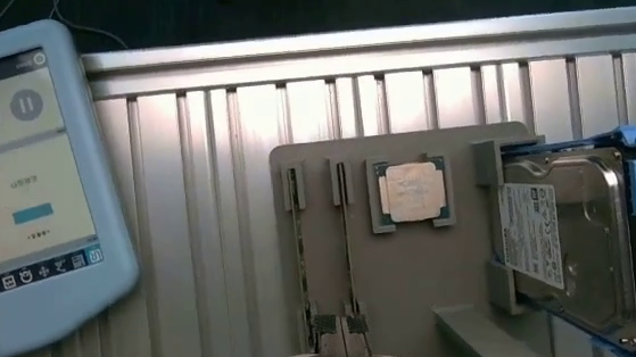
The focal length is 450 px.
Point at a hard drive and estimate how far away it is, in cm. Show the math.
Location: (586, 258)
Opposite edges: (580, 149), (588, 331)
Span in pixels = sqrt((588 - 580)**2 + (331 - 149)**2) = 182 px
Physical span ~ 9.8 cm
Distance = focal length * physical span / span in pixels = 450 * 9.8 / 182 = 24.2 cm
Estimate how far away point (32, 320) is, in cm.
31.4
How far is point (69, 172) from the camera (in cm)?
32.2
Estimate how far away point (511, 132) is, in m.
0.358
